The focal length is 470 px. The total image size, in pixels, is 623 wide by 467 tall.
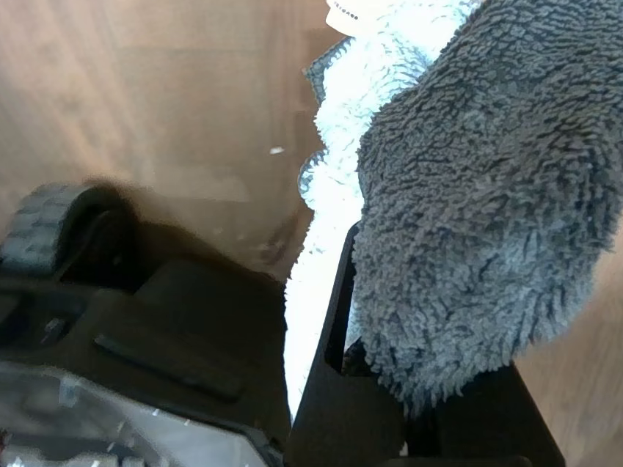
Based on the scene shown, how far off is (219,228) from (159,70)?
16.8 cm

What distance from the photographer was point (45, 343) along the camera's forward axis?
1.128ft

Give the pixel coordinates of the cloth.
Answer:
(511,186)

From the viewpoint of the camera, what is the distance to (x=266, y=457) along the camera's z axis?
348 mm

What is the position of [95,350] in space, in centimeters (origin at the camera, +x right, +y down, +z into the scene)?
(-14.9, 8.2, 34.0)

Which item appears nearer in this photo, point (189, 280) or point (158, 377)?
point (158, 377)

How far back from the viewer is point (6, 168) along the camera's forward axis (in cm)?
51.5

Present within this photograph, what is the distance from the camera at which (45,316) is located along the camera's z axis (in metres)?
0.364

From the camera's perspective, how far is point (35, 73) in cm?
44.4

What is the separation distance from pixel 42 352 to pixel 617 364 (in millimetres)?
603

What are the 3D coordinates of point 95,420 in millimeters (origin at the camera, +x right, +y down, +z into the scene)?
(-156, 136, 352)

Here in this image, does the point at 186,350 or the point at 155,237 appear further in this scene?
the point at 155,237

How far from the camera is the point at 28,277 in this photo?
0.429m

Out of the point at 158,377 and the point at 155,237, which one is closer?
the point at 158,377

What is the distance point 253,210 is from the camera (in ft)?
1.612

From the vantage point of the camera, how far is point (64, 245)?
1.451 ft

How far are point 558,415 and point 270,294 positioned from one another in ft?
1.476

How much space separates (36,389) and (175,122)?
244 mm
